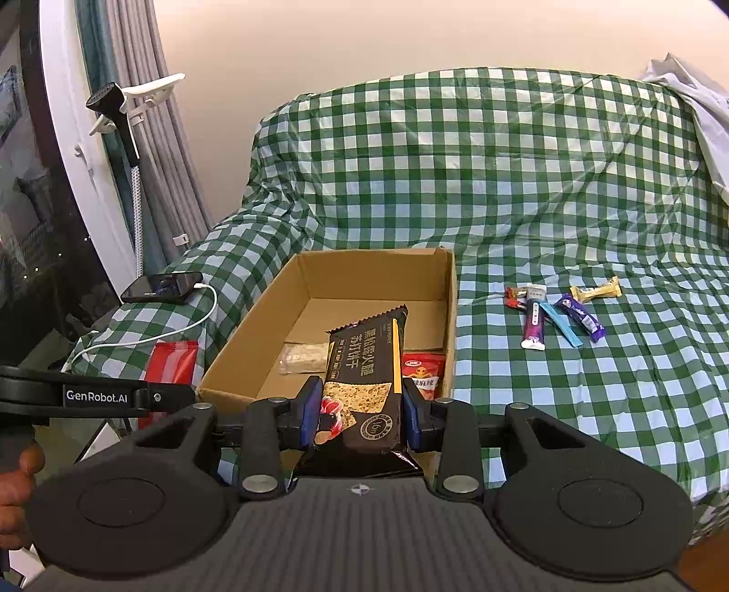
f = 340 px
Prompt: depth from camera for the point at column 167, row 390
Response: 16.2 cm.

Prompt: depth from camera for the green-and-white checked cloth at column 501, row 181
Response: 67.1 cm.

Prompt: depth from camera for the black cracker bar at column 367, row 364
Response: 14.2 cm.

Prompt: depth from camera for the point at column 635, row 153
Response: 55.1 cm.

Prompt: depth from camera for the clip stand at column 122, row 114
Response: 60.5 cm.

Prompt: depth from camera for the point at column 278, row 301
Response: 53.3 cm.

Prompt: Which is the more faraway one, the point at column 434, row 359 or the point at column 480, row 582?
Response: The point at column 434, row 359, it's more distant.

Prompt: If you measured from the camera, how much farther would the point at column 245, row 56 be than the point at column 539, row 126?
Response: Approximately 18.5 cm.

